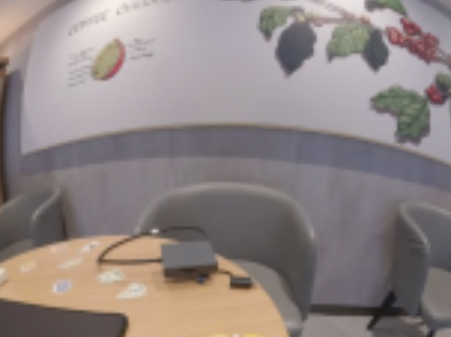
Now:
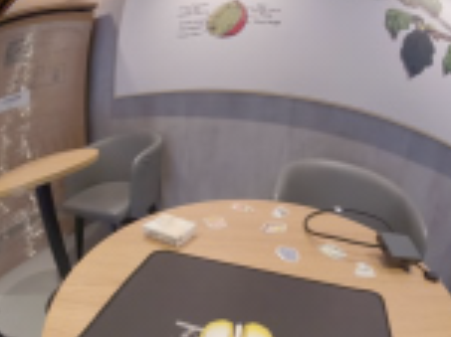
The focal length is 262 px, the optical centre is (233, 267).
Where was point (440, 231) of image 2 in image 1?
[352, 229]
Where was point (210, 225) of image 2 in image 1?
[23, 269]
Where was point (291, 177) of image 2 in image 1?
[159, 209]
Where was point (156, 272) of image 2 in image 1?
out of view
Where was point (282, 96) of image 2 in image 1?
[159, 129]
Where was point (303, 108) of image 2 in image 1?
[181, 136]
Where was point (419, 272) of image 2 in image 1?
[224, 281]
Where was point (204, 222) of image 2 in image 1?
[19, 267]
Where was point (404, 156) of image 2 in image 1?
[293, 160]
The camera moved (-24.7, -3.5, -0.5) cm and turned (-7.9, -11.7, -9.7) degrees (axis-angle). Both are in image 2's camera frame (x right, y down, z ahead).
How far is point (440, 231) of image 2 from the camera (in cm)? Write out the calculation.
In image 1: (352, 229)
Lens distortion: too large to triangulate
Depth ≈ 114.0 cm
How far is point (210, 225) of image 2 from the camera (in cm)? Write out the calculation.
In image 1: (23, 269)
Lens distortion: too large to triangulate
Depth ≈ 40.9 cm
